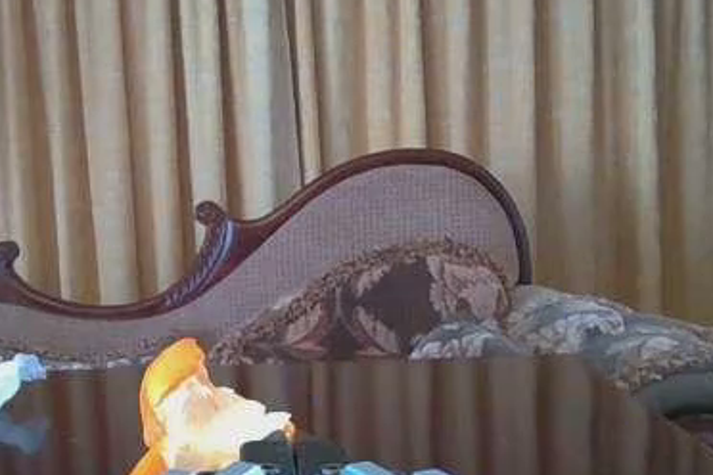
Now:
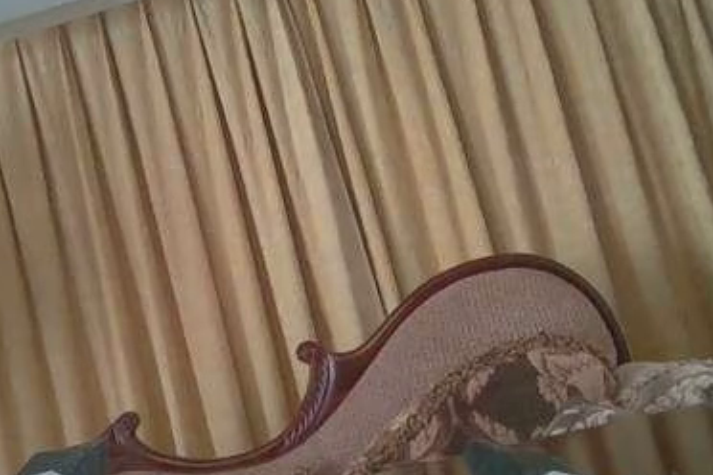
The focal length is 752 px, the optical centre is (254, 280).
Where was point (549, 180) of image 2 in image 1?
[500, 81]
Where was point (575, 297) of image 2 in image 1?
[493, 209]
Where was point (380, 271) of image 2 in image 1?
[307, 141]
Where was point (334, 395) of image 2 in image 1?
[226, 262]
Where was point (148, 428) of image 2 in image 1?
[32, 261]
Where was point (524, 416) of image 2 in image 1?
[408, 321]
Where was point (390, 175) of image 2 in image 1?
[338, 40]
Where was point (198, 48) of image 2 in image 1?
out of view
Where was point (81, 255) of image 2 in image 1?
out of view
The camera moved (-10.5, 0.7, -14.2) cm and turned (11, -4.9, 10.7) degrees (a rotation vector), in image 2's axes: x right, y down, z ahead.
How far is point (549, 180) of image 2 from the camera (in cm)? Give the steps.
In image 1: (500, 81)
Lens distortion: small
Corrected for the turn = (500, 81) rotated by (-11, 4.9, -10.7) degrees = (534, 178)
Disparity in x = 534 - 549 = -15 px
Pixels from centre = 534 - 254 = 280 px
Depth = (focal length * move right - pixels from centre * move ahead) / disparity = (752 * (-10.5) - 280 * (-14.2)) / (-15) = (-7896 - (-3976)) / (-15) = -3920 / (-15) = 261.3 cm
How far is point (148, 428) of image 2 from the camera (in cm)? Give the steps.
In image 1: (32, 261)
Lens distortion: small
Corrected for the turn = (32, 261) rotated by (-11, 4.9, -10.7) degrees = (111, 440)
Disparity in x = 111 - 148 = -37 px
Pixels from centre = 111 - 254 = -143 px
Depth = (focal length * move right - pixels from centre * move ahead) / disparity = (752 * (-10.5) - (-143) * (-14.2)) / (-37) = (-7896 - 2030.6) / (-37) = -9926.6 / (-37) = 268.3 cm
